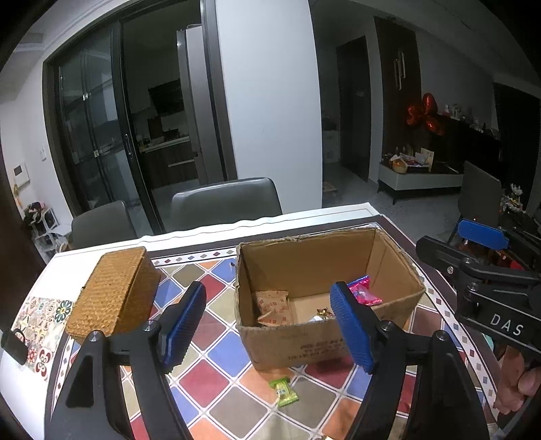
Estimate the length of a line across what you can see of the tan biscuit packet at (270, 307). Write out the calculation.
Actual size ≈ 5.4 cm
Endpoints: (259, 309), (291, 306)
Size in pixels = √((291 - 259)² + (309 - 306)²) = 32 px
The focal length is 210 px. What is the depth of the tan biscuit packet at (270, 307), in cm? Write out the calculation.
Depth = focal length × actual size / size in pixels = 210 × 5.4 / 32 = 35.4 cm
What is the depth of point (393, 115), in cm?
182.4
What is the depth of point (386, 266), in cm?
29.1
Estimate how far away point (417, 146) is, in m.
1.977
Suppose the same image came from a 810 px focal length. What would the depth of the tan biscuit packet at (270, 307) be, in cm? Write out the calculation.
Depth = focal length × actual size / size in pixels = 810 × 5.4 / 32 = 136.7 cm
